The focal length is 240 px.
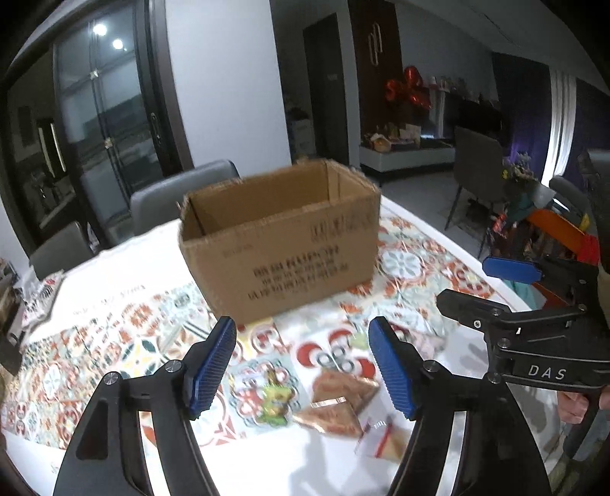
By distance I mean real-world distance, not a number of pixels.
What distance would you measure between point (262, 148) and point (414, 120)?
200.7cm

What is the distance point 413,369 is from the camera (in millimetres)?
73

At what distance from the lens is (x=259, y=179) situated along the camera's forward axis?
0.335 meters

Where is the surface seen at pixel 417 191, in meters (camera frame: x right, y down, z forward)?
(1.204, -0.714, 2.176)

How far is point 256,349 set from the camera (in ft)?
0.922

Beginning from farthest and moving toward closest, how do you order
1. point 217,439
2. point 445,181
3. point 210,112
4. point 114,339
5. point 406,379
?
1. point 445,181
2. point 210,112
3. point 114,339
4. point 217,439
5. point 406,379

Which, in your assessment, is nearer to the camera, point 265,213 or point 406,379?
point 406,379

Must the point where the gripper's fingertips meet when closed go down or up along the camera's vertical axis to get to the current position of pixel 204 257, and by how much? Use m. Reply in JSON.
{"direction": "up", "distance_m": 0.037}

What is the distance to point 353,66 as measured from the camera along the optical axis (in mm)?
1797

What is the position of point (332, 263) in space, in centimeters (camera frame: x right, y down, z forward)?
(3.7, 0.5, 28.9)

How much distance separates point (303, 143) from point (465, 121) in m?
2.590

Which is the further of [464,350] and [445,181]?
[445,181]

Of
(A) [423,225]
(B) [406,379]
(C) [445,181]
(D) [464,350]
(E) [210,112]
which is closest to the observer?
(B) [406,379]

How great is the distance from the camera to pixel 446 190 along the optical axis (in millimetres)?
2158

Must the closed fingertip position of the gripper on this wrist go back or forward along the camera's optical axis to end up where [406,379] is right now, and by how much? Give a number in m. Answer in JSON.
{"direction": "back", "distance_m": 0.062}

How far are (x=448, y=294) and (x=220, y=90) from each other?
1.380 metres

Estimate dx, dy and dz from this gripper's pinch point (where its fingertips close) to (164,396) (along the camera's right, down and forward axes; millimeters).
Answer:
(-45, 11, -72)

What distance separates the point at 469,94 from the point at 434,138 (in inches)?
46.52

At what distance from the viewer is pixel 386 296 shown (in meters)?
0.322

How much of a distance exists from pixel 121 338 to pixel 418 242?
22.32 inches

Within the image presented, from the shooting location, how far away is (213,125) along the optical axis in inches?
42.70

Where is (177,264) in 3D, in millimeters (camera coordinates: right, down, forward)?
(-258, 10, 437)

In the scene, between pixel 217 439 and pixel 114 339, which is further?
pixel 114 339

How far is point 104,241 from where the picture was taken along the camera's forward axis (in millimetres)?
1201

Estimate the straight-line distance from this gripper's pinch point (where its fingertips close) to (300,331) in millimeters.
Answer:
175

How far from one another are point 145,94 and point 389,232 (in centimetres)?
143.8

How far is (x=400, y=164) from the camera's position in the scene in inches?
86.18
